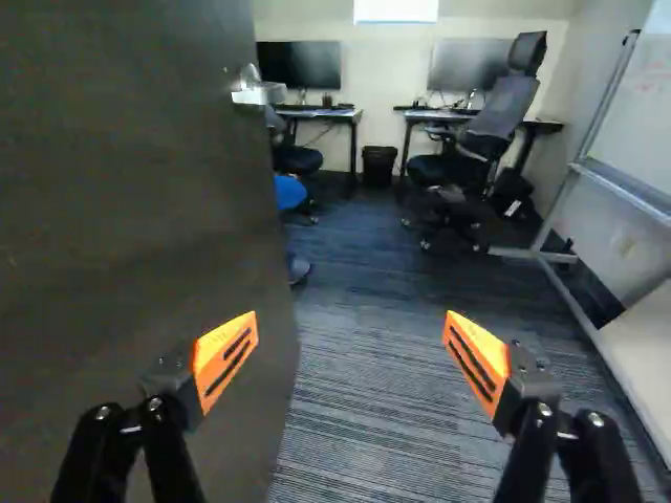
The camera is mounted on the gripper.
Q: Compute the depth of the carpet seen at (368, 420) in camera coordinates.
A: Approximately 0.915 metres.
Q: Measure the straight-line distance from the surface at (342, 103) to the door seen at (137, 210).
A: Approximately 2.794 metres.
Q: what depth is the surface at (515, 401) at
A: Approximately 0.109 metres.
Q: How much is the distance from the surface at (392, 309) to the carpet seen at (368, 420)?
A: Approximately 0.573 metres.
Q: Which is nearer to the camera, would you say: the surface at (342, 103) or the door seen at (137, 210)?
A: The door seen at (137, 210).
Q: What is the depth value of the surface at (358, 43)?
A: Approximately 2.230 metres.
